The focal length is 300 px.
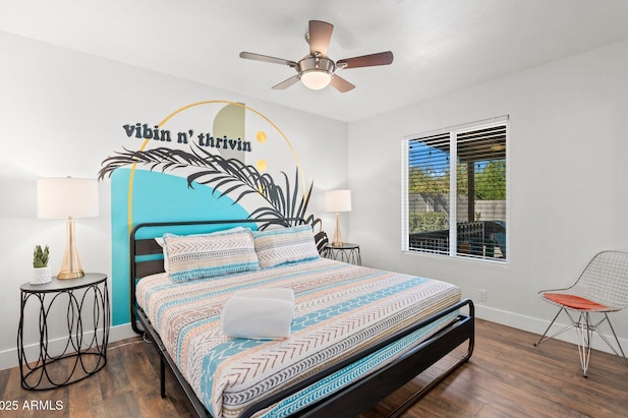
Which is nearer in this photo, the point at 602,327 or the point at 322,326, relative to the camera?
the point at 322,326

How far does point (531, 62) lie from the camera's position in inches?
111

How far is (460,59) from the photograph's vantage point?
2.77 metres

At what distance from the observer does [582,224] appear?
8.80ft

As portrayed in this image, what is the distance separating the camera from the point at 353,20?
7.11ft

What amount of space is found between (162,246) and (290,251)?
124 centimetres

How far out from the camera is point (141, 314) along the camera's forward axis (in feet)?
8.37

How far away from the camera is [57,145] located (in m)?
2.54

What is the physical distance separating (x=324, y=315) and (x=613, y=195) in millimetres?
2676

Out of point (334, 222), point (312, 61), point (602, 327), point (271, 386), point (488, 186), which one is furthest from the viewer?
point (334, 222)

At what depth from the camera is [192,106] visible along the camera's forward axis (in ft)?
10.6

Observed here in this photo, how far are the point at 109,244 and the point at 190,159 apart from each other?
1.12m

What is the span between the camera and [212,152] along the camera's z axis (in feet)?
11.1

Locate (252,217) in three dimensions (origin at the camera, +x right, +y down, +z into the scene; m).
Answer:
(-0.75, 0.10, 3.72)

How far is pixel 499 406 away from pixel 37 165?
3798mm

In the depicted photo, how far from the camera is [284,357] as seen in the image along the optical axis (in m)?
1.33

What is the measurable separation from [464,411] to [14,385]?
3.00 meters

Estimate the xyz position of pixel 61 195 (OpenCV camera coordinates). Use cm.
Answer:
(-184, -10, 222)

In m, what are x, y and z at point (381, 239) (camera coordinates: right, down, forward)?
(0.97, 0.44, 4.37)

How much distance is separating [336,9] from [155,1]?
47.5 inches

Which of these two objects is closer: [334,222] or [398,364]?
[398,364]

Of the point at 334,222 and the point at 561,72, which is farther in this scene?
the point at 334,222

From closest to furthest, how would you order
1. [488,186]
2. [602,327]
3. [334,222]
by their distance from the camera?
[602,327]
[488,186]
[334,222]
